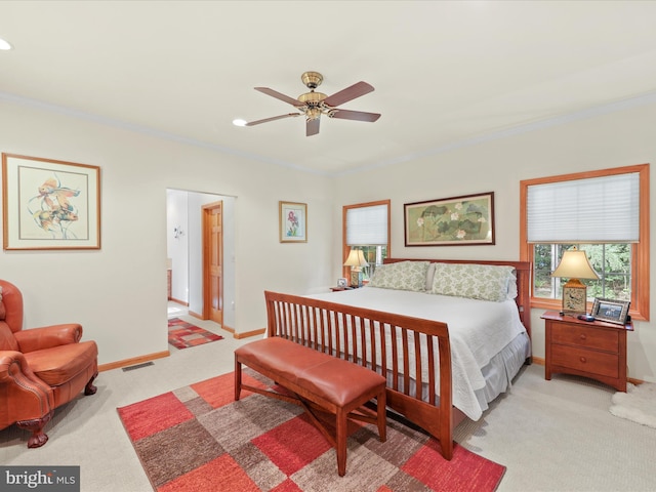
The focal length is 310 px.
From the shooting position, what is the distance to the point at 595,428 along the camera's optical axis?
220 cm

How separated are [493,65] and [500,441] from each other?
2.70m

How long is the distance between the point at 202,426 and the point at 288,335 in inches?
41.2

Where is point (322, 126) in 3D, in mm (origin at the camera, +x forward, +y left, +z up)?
(3543, 65, 1371)

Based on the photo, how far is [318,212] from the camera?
18.1ft

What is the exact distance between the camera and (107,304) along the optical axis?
3301mm

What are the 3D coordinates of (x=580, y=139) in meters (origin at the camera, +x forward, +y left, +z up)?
(3.16, -2.59, 1.09)

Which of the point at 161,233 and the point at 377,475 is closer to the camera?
the point at 377,475

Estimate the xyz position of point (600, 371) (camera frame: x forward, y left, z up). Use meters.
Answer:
(2.73, -2.41, -1.11)

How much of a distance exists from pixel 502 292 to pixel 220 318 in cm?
420

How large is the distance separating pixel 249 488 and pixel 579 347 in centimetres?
299

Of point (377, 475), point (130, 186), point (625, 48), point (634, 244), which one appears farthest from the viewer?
point (130, 186)

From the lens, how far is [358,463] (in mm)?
1868

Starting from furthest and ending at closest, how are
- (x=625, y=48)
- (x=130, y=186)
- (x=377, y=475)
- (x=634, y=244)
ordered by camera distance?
(x=130, y=186) → (x=634, y=244) → (x=625, y=48) → (x=377, y=475)

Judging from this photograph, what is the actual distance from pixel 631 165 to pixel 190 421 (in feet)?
14.6

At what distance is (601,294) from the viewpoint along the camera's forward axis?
10.4 feet

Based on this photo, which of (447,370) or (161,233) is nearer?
(447,370)

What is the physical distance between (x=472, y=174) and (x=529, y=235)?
1010 millimetres

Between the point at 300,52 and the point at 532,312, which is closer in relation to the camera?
the point at 300,52

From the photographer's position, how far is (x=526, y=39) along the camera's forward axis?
2.04 m

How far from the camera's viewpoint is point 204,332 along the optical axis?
475 centimetres

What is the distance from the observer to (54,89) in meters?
2.68

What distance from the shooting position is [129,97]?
282 cm
